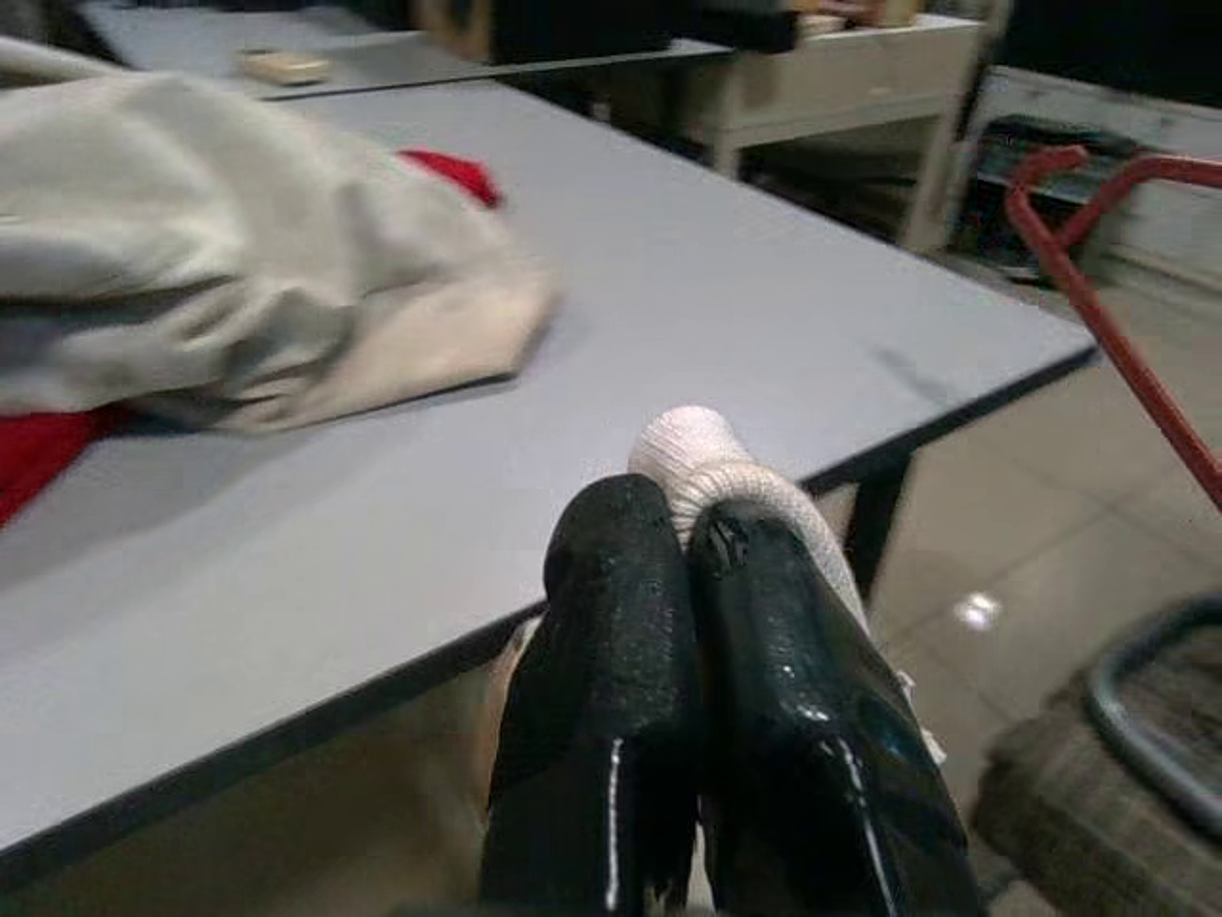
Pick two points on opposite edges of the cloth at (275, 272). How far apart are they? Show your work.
Real size ~ 13.8 cm
Edges: (275, 107), (275, 428)
Size in pixels = 428 - 107 = 321 px
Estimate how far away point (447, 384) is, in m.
0.344
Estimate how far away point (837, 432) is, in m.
0.333
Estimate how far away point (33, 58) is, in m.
0.327
